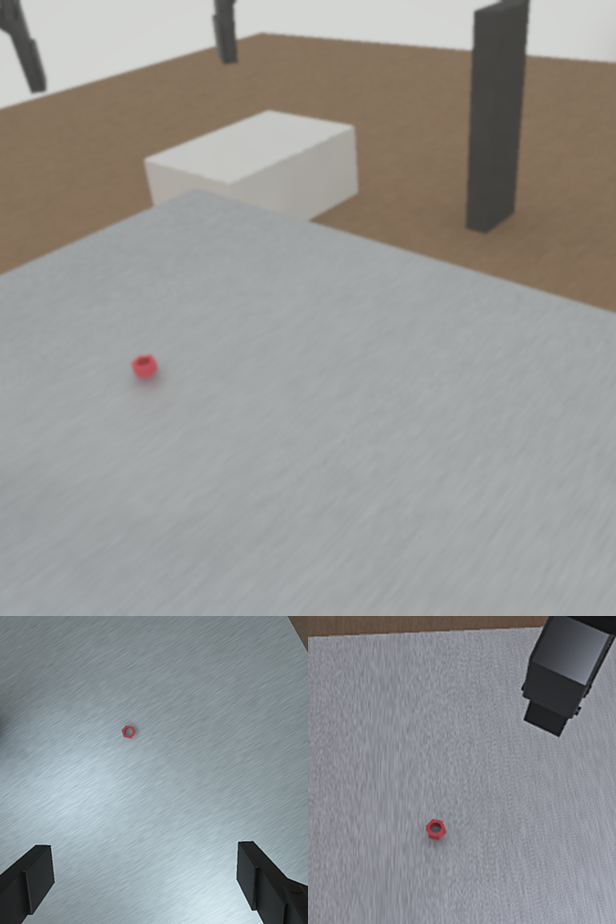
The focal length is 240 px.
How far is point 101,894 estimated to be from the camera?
423 mm

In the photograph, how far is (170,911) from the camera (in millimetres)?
423

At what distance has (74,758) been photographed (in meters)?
0.399

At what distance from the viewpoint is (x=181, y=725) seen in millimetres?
388

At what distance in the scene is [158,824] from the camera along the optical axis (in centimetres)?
40.6

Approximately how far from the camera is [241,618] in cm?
36.7

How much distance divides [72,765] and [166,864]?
234 mm

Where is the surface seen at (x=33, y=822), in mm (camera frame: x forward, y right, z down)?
(413, -205, 90)

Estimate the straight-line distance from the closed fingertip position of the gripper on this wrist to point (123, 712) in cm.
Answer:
29.9

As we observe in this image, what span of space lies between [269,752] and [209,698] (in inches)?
5.31

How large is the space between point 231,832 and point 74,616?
0.434 m

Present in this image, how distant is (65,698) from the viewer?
389mm

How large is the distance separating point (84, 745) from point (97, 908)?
0.289 metres

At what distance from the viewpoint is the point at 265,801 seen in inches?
15.59

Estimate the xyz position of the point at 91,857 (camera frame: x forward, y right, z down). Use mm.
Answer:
(417, -109, 152)

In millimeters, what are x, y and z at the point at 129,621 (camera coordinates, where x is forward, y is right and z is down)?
(373, -39, -234)

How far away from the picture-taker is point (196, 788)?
398 millimetres

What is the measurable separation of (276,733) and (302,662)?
12.0 centimetres

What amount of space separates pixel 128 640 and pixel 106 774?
0.714 ft
